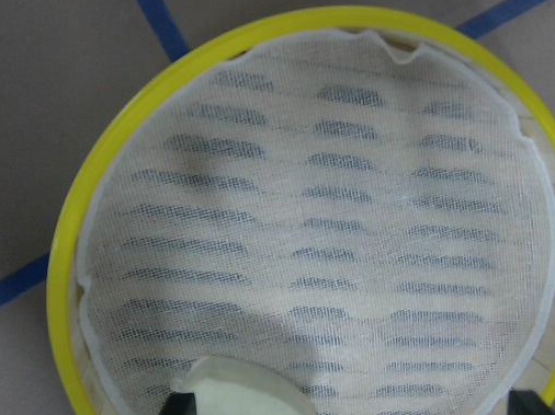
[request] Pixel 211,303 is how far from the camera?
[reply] 8.8 inches.
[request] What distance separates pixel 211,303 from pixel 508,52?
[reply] 7.5 inches.
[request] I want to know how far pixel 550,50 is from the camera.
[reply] 10.0 inches.
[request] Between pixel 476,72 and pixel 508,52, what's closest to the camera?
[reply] Pixel 476,72.
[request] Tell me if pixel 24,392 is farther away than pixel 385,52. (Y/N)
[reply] Y.
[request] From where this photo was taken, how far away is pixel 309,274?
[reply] 9.0 inches.
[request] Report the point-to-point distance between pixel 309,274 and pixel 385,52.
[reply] 4.0 inches.
